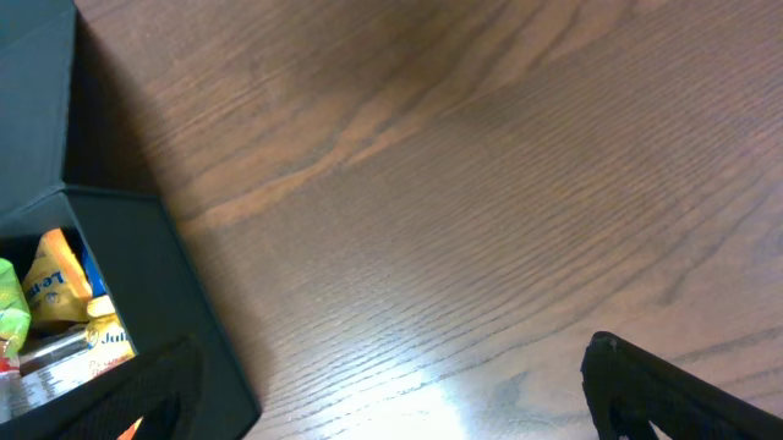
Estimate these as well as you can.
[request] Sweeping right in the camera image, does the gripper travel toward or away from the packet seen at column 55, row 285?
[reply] away from
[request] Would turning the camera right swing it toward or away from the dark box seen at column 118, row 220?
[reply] away from
